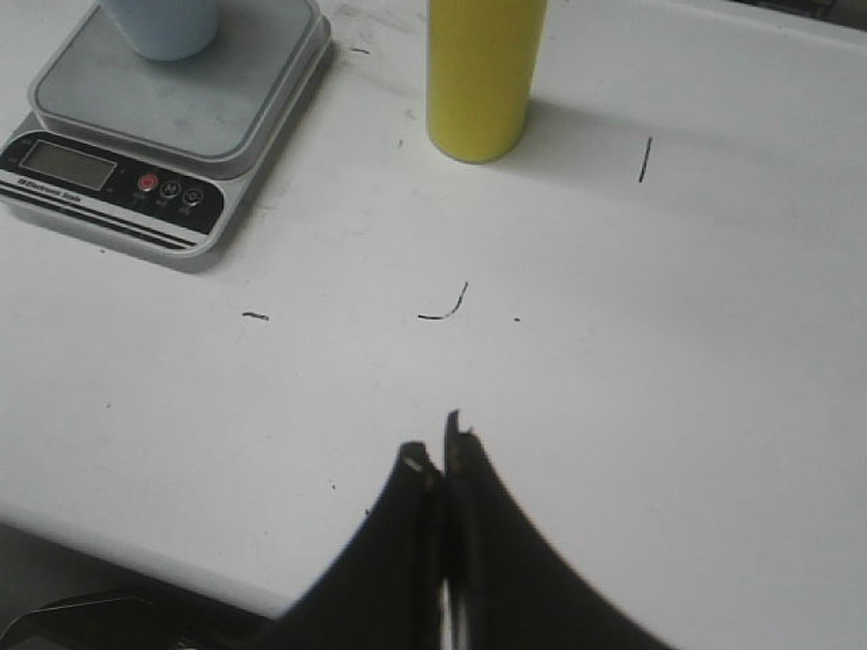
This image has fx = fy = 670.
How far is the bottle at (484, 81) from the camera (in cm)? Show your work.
Actual size ~ 6.1 cm
Opposite edges: (427, 80), (531, 82)
Size in the image = sqrt((531 - 427)**2 + (82 - 80)**2) = 104 px
Distance = focal length * actual size / size in the image = 670 * 6.1 / 104 = 39.3 cm
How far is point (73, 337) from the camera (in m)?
0.37
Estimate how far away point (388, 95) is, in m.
0.45
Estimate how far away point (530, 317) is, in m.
0.38
